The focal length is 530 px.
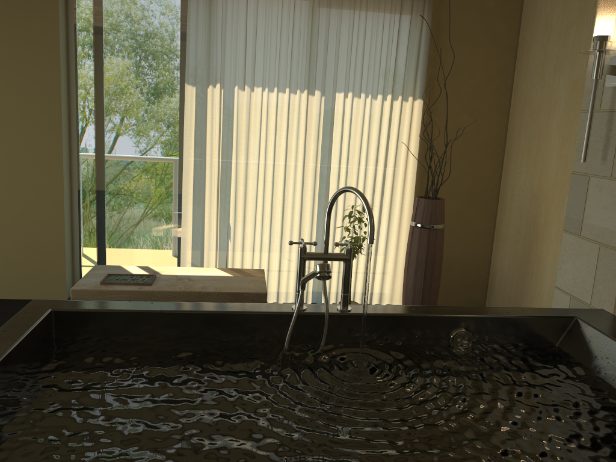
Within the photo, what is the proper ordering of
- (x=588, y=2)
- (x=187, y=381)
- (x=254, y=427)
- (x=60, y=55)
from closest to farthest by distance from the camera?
(x=254, y=427) < (x=187, y=381) < (x=588, y=2) < (x=60, y=55)

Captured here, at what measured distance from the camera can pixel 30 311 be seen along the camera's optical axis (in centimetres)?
173

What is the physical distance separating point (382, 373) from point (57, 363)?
1.01m

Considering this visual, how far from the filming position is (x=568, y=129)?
3340 millimetres

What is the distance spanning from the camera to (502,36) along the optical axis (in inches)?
157

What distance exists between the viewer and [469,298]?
436 cm

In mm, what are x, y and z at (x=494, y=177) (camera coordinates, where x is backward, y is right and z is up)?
(-4186, 1466, 354)

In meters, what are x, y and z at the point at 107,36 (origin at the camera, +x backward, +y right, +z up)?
(-3.83, -1.44, 1.33)

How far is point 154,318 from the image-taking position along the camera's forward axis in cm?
181

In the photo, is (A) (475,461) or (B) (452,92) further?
(B) (452,92)

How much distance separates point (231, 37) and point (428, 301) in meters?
2.25

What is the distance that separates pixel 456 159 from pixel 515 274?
0.97 meters

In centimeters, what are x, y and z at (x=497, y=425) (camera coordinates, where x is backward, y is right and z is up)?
(-143, 51, -54)

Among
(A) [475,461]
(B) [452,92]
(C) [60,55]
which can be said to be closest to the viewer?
(A) [475,461]

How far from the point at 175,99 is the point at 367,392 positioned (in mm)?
3004

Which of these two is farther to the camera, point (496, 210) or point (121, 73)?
point (496, 210)

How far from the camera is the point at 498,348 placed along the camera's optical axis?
195 centimetres

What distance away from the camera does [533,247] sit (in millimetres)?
3700

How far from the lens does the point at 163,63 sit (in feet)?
12.8

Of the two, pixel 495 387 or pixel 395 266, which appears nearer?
pixel 495 387

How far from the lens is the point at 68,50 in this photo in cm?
381

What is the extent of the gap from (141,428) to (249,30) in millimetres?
3048

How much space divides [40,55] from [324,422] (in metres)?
3.36
